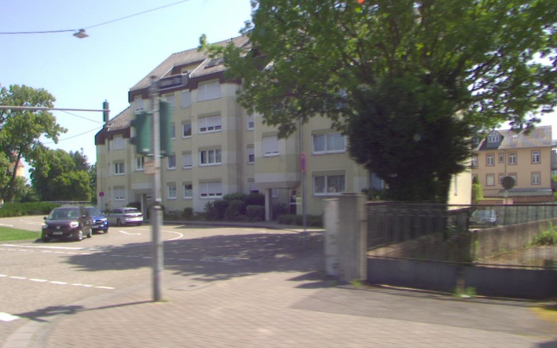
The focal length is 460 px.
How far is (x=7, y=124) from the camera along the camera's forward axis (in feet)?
205

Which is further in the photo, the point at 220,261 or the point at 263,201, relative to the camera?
the point at 263,201

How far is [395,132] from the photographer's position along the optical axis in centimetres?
1427

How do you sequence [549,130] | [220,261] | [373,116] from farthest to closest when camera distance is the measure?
[549,130] → [373,116] → [220,261]

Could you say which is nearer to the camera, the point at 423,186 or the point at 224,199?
the point at 423,186

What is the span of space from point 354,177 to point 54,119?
190 ft

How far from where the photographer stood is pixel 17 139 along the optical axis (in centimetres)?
6458

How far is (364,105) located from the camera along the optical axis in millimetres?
15064

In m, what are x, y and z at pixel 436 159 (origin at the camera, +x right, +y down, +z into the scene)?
(4.91, -0.42, 14.71)

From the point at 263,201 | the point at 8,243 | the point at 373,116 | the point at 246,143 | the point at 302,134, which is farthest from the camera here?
the point at 246,143

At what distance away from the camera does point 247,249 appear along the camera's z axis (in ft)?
50.8

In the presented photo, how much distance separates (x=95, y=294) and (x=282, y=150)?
947 inches

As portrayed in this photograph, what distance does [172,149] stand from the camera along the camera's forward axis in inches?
288

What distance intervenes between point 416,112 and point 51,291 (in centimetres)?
1035

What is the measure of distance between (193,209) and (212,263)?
2719 cm

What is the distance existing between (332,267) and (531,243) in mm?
20898

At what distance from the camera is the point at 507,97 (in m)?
21.5

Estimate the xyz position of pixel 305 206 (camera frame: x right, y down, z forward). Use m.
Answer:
(1.81, 2.13, 31.66)

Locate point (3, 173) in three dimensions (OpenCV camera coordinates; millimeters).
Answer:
(-35737, -145, 57006)

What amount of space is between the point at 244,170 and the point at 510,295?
32341 millimetres

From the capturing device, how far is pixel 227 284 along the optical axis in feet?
28.4

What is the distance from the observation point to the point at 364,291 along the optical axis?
7.50 m

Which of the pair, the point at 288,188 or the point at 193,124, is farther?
the point at 193,124
